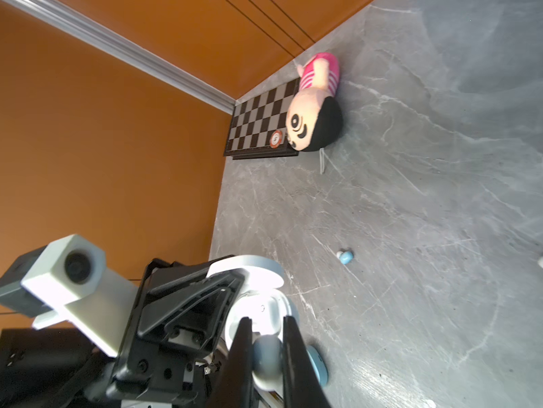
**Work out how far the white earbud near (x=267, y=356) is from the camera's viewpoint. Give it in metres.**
Approx. 0.088 m.

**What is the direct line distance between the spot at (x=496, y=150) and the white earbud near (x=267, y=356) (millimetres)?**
Approx. 322 mm.

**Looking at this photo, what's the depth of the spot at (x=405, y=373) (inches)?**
Approx. 11.3 in.

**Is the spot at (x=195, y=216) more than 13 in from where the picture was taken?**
Yes.

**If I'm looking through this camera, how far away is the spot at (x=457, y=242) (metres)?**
Approx. 0.268 m.

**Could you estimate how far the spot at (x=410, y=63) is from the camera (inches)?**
Approx. 13.7 in.

